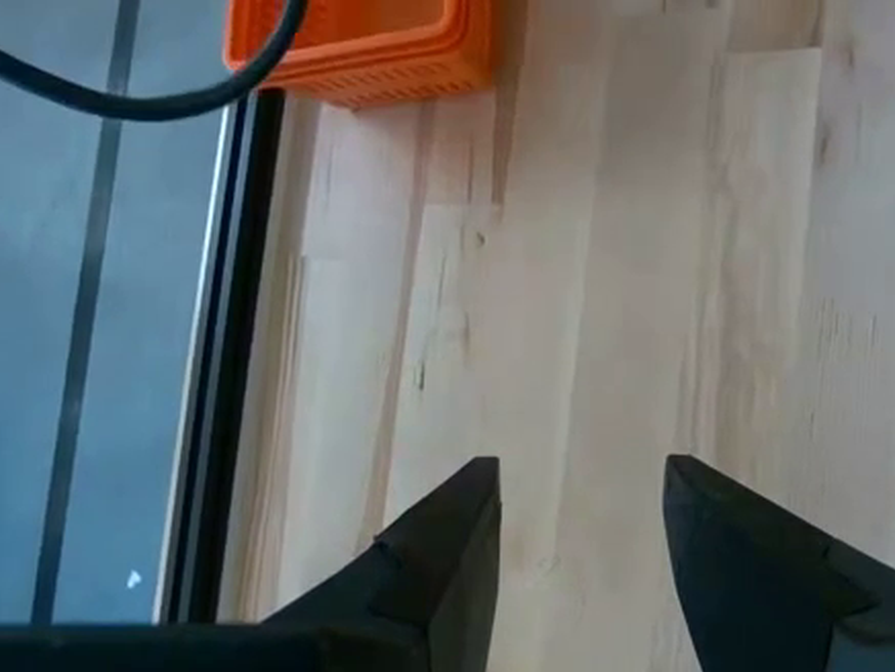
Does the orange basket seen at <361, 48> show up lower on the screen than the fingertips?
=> No.
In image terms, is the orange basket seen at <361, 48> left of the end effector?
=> yes
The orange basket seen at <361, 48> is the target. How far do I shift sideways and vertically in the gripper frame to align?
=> In the gripper's own frame, pointing the fingers straight at the orange basket seen at <361, 48> calls for a shift of 3.3 in left and 3.6 in up.
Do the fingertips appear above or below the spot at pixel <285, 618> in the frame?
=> In the frame, the fingertips are above the spot at pixel <285, 618>.
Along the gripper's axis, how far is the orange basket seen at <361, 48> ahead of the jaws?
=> In the pointing direction, the distance still to close between the jaws and the orange basket seen at <361, 48> is 8.8 in.
